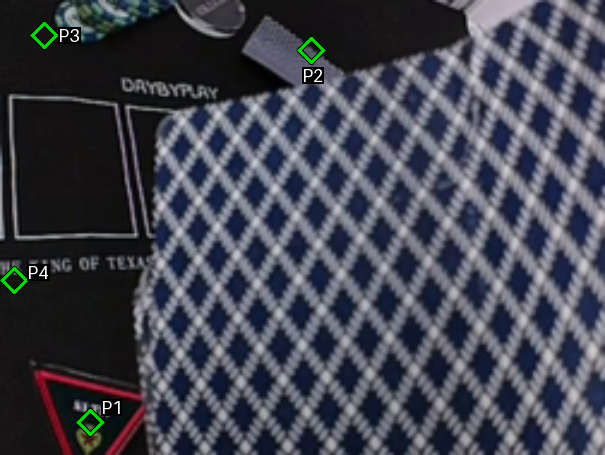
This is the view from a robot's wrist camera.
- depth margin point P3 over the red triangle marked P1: 98 mm
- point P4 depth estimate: 279 mm
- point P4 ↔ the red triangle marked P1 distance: 79 mm
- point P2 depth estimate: 509 mm
